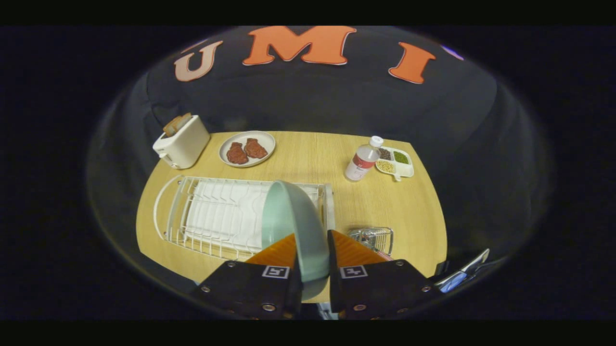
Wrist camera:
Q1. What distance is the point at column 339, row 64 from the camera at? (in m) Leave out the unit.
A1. 0.345

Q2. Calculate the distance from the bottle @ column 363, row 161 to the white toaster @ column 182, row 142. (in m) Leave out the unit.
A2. 0.511

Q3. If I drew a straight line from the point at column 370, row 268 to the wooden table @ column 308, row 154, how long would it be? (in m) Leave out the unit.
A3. 0.457

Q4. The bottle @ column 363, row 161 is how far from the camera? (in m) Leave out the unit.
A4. 0.353

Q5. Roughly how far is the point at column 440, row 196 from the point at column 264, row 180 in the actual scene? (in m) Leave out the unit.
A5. 1.044

